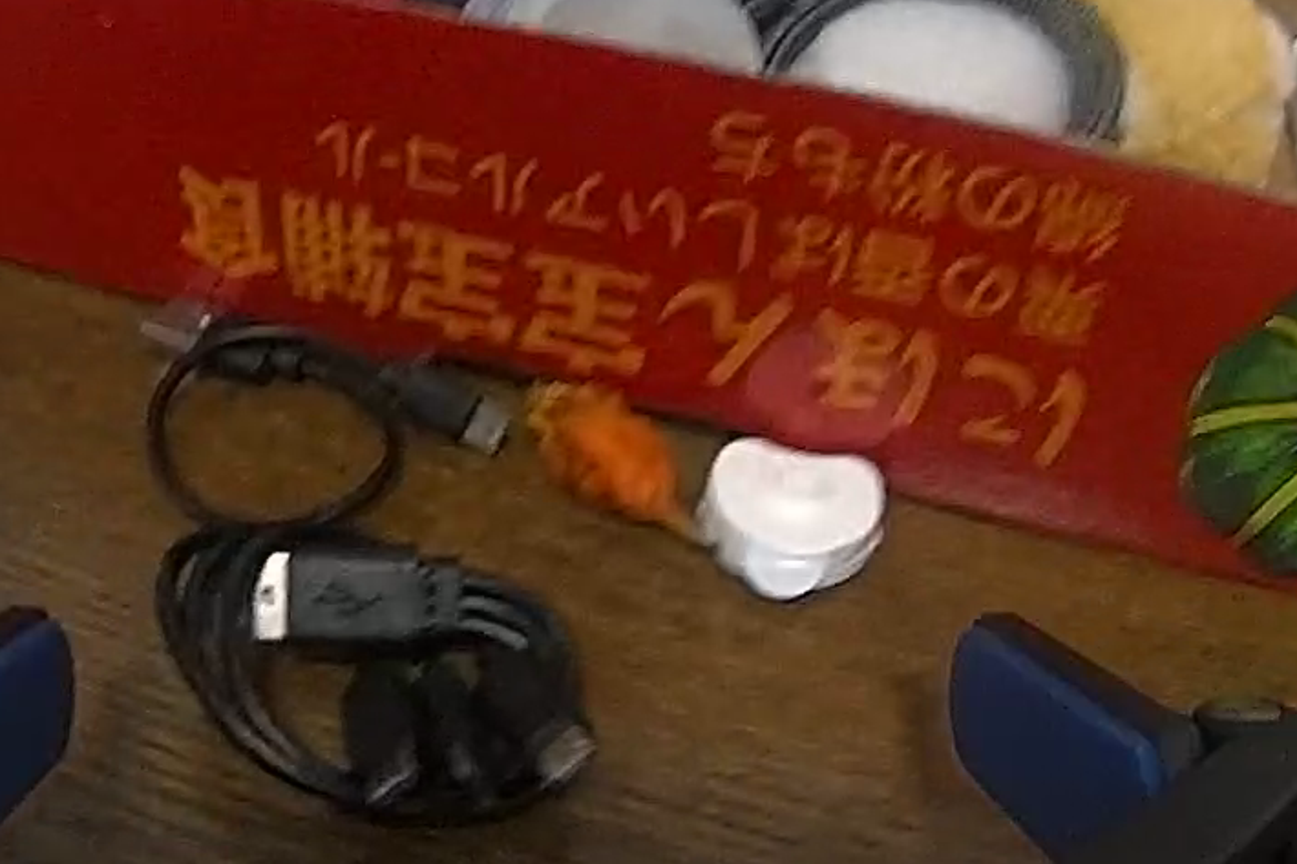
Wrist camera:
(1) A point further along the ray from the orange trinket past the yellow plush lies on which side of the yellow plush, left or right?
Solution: Right.
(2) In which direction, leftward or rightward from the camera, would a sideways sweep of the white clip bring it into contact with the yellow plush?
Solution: Rightward.
